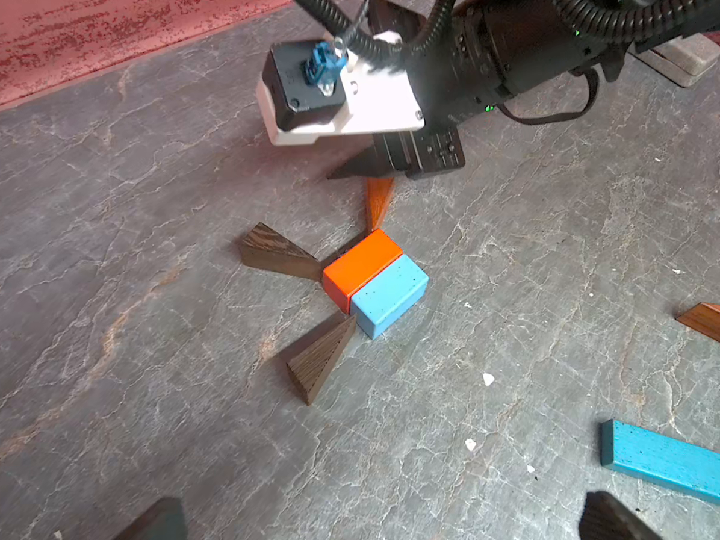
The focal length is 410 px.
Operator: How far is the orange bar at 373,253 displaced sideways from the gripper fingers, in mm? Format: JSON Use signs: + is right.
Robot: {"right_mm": -8}
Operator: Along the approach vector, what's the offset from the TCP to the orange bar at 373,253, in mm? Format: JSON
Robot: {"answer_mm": 231}
